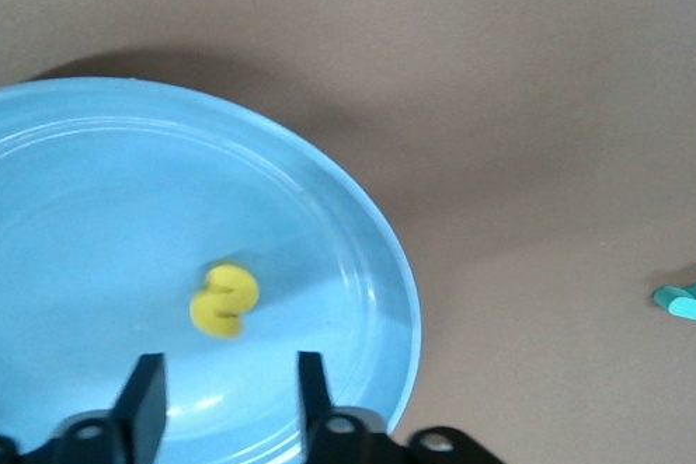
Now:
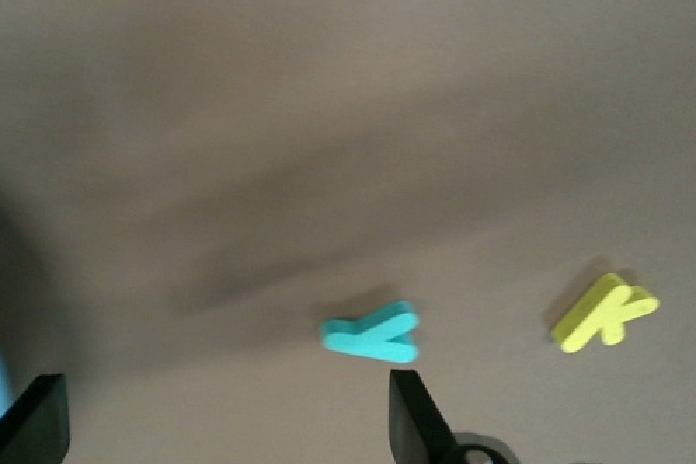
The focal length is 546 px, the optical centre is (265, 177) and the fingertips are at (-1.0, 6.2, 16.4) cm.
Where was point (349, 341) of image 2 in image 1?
[693, 307]
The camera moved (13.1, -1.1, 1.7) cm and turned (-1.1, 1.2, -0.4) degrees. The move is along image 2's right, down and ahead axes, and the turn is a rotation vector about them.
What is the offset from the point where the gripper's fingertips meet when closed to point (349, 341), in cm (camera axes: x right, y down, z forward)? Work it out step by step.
Same point in image 1: (693, 307)
Lens distortion: small
Without the rotation = (693, 307) rotated by (1.1, -1.2, 0.4) degrees = (672, 297)
Disparity in x = 672 - 349 = 323 px
Pixels from centre = 672 - 265 = 407 px
Depth = (focal length * move right - pixels from centre * move ahead) / disparity = (546 * 13.1 - 407 * 1.7) / 323 = (7152.6 - 691.9) / 323 = 6460.7 / 323 = 20.0 cm
Right of the camera = (x - centre x) * depth / focal length = (349 - 265) * 20.0 / 546 = 3.1 cm
Down from the camera = (y - centre y) * depth / focal length = (341 - 177) * 20.0 / 546 = 6.0 cm
Offset = (right, down, depth) - fingertips = (3.1, 6.0, 20.0) - (-1.0, 6.2, 16.4) = (4.1, -0.2, 3.6) cm
Would closing now pinch that exact spot? no
